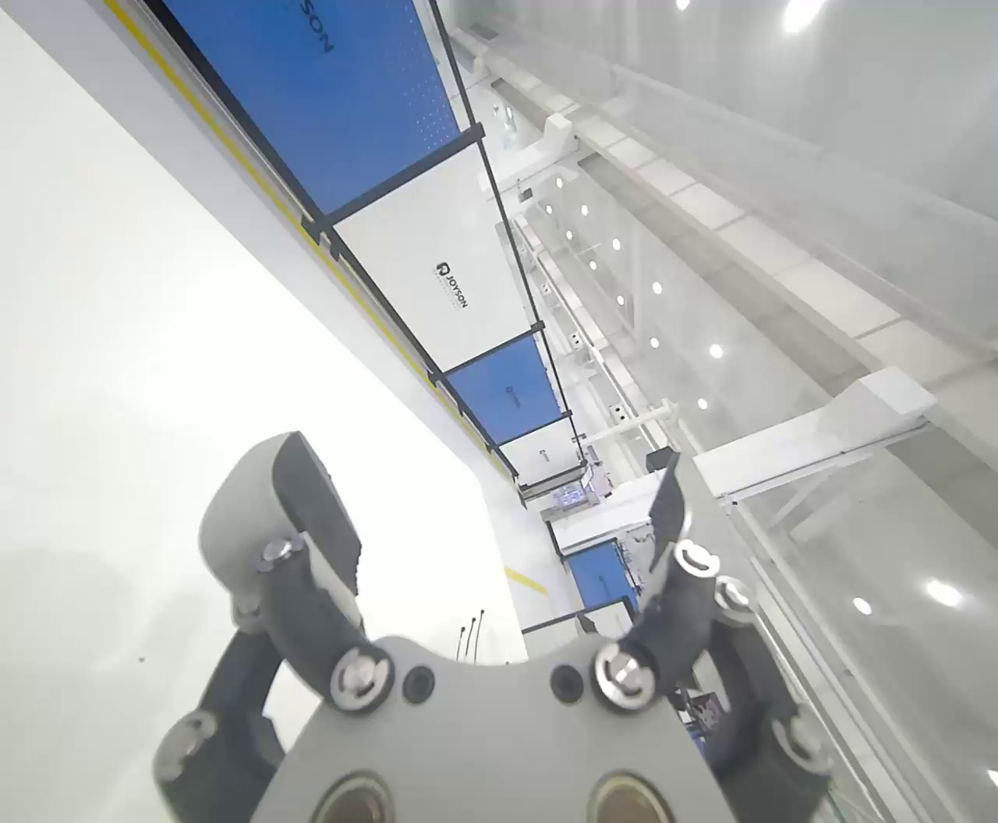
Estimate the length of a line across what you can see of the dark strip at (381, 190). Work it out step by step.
Physical size ≈ 87.1 cm
Endpoints: (318, 229), (483, 128)
Apparent size = √((483 - 318)² + (229 - 128)²) = 193 px
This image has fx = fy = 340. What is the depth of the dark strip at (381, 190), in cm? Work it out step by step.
Distance = focal length · physical size / apparent size = 340 · 87.1 / 193 = 153.4 cm
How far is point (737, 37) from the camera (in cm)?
301.8
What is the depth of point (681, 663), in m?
0.06
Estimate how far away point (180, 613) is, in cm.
18.3
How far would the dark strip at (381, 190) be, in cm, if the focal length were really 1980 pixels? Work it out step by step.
Distance = focal length · physical size / apparent size = 1980 · 87.1 / 193 = 893.6 cm
